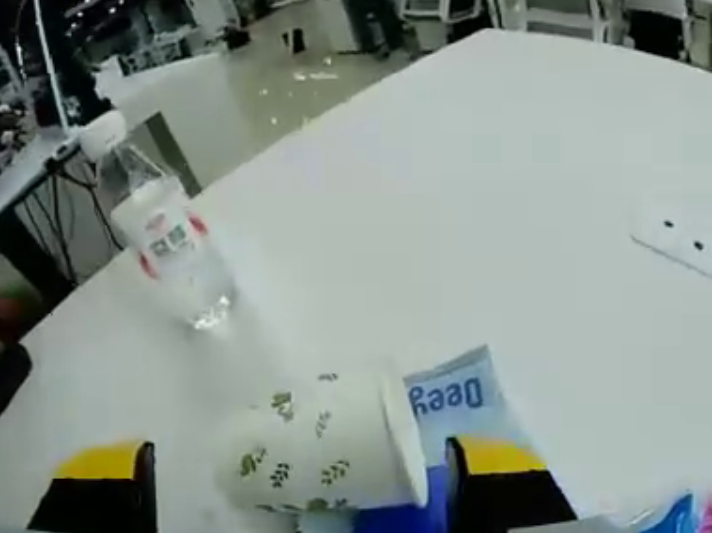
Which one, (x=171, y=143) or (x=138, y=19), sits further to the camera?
(x=138, y=19)

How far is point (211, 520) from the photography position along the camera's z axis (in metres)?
0.180

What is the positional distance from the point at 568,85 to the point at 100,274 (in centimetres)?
68.3

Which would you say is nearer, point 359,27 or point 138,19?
point 359,27

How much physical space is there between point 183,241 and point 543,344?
0.784ft

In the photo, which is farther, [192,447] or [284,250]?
[284,250]

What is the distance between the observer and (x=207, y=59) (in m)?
1.625

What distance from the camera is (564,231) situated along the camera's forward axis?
28.2 cm

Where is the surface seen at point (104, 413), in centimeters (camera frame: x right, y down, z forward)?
(-19.4, 11.7, 25.1)

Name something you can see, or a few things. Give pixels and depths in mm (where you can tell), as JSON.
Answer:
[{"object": "water bottle", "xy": [168, 246]}, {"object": "paper cup", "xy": [324, 443], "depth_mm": 136}]

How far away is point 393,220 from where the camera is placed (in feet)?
1.118

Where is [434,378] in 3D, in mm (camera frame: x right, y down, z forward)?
(42, 57, 197)

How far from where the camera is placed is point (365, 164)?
425 millimetres

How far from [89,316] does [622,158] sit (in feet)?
1.909

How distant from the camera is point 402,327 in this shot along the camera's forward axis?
257mm

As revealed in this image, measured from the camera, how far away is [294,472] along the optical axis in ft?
0.447

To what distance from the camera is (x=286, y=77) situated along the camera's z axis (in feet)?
12.046

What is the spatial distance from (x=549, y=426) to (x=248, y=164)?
1.503 feet
